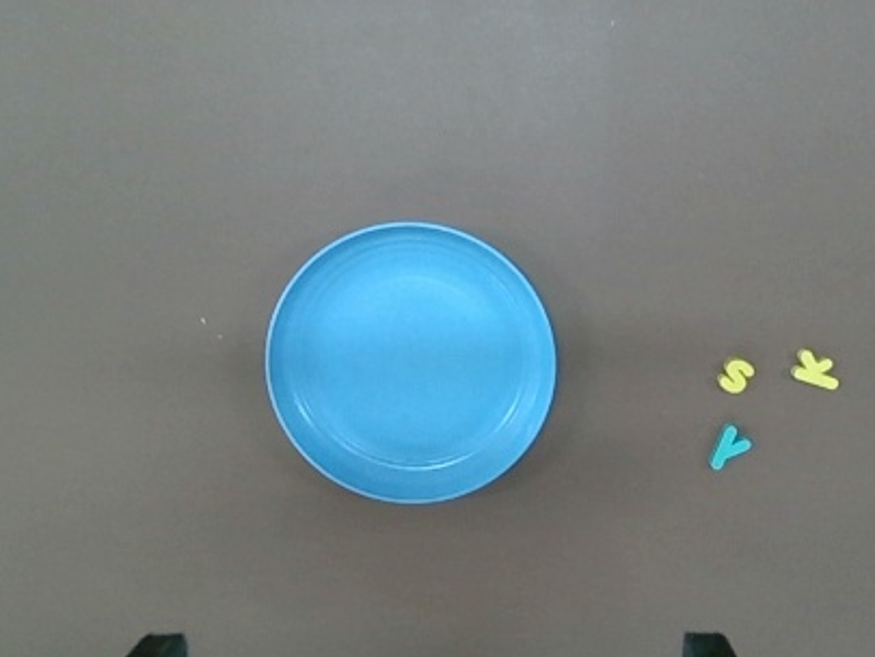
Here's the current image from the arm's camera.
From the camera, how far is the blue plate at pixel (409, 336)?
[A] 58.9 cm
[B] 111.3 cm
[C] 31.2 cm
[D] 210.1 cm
A
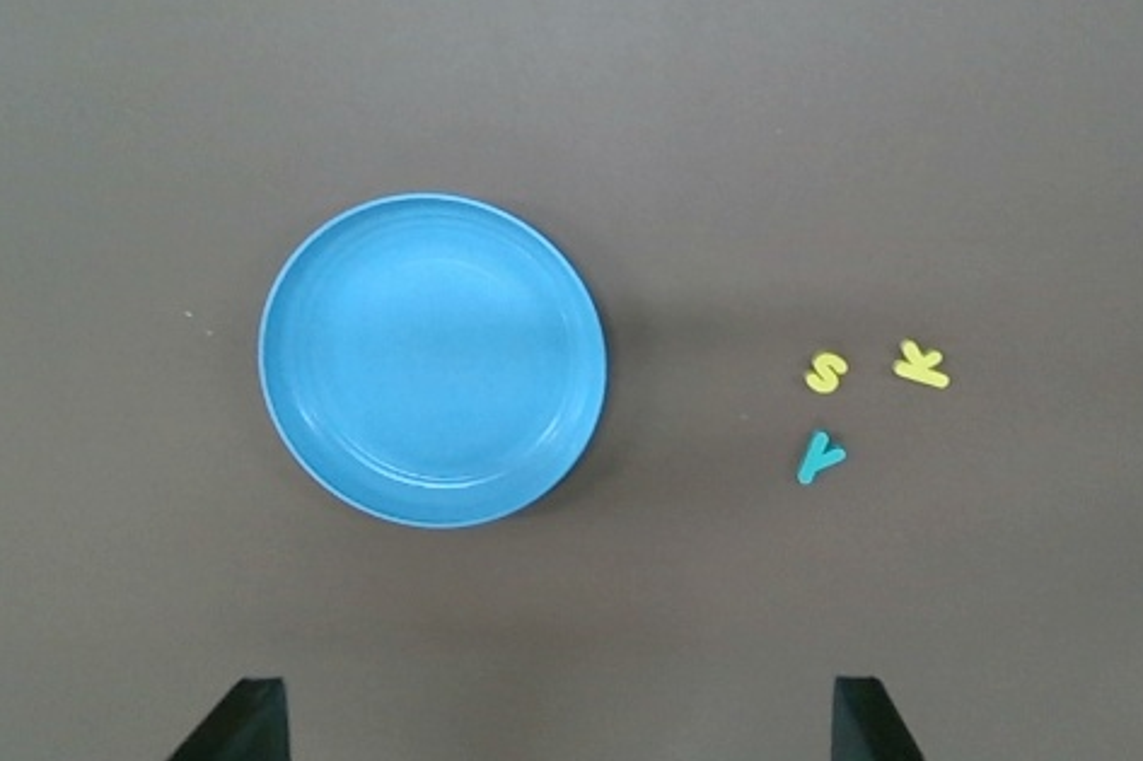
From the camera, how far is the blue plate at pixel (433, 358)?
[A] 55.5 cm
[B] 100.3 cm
A
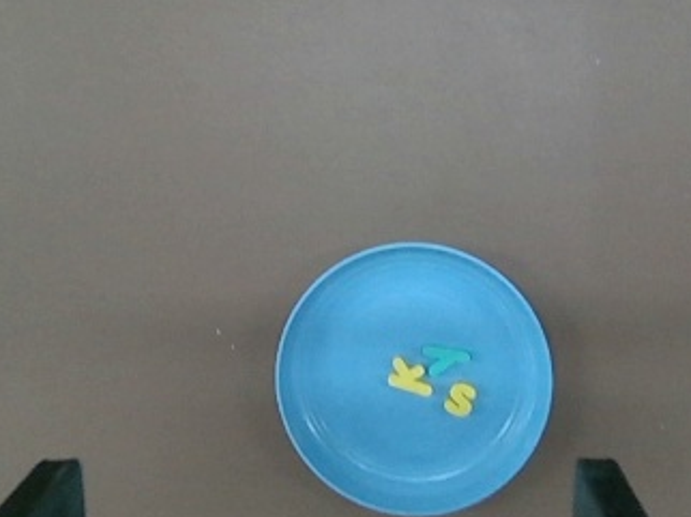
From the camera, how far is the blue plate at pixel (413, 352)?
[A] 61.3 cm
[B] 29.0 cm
A
